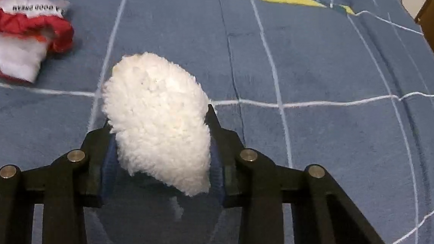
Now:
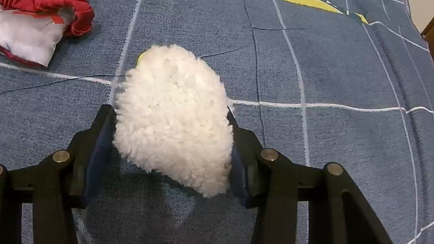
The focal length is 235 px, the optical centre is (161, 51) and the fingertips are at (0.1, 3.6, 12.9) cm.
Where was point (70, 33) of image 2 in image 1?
[53, 50]
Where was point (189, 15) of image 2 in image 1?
[168, 24]
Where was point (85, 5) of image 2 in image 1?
[64, 24]
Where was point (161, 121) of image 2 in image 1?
[136, 125]
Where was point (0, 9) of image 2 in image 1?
out of view
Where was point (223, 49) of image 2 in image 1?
[201, 54]
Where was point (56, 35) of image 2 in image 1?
[41, 53]
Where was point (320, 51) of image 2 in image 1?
[301, 48]
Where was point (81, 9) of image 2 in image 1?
[61, 28]
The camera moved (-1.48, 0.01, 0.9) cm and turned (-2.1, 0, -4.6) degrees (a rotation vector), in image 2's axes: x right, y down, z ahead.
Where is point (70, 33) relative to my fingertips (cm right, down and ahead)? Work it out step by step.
Same point in image 1: (53, 50)
Lens distortion: too large to triangulate
Depth by eye ≈ 14.7 cm
Right of the camera ≈ -6.0 cm
Down from the camera ≈ -1.2 cm
Offset = (right, down, depth) - fingertips = (-6.0, -1.2, 14.7) - (0.1, 3.6, 12.9) = (-6.1, -4.8, 1.8) cm
Is that point where the fingertips would close? no
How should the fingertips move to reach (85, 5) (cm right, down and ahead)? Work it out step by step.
Same point in image 1: (64, 24)
Lens distortion: too large to triangulate
Depth by eye ≈ 14.4 cm
Right of the camera ≈ -4.9 cm
Down from the camera ≈ -2.9 cm
Offset = (right, down, depth) - fingertips = (-4.9, -2.9, 14.4) - (0.1, 3.6, 12.9) = (-5.0, -6.5, 1.5) cm
Is that point where the fingertips would close? no
